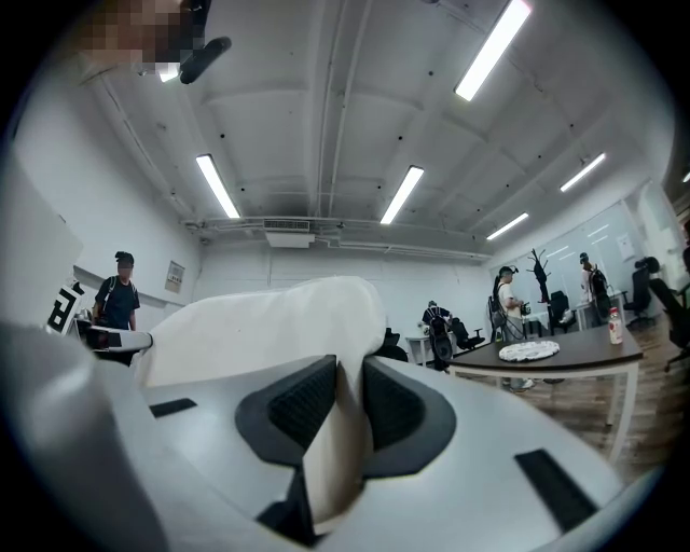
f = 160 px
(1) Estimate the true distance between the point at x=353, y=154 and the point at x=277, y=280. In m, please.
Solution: 2.824 metres.
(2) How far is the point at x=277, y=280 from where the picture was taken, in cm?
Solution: 336.5 centimetres.
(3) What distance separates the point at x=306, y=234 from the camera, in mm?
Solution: 3034 millimetres.
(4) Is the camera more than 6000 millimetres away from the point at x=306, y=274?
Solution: No.
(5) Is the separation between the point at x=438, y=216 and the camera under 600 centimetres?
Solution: Yes.
